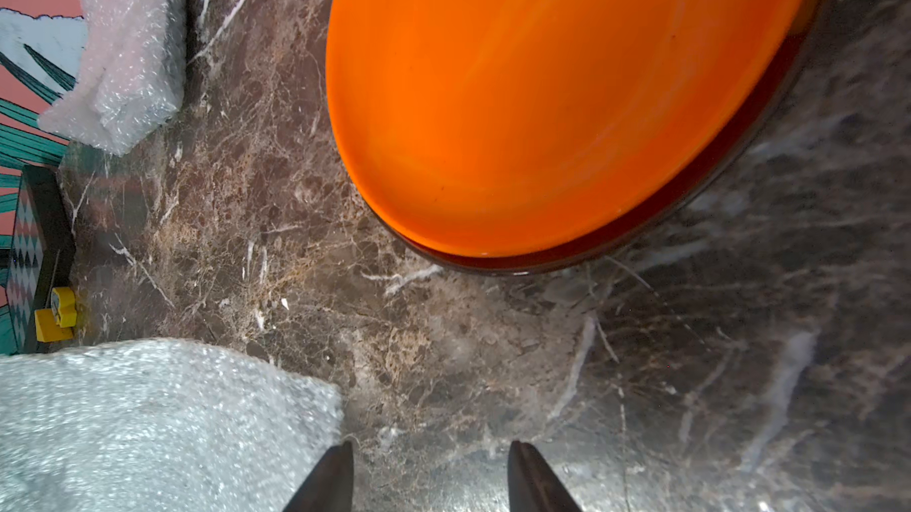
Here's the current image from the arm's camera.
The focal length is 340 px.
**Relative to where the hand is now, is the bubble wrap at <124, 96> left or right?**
left

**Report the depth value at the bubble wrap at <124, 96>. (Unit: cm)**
24.9

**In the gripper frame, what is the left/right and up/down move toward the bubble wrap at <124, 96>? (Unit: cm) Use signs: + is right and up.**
-22.4, 8.4

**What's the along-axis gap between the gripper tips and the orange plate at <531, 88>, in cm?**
7.0

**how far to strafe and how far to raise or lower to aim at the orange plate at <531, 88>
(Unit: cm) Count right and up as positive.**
3.6, 8.8

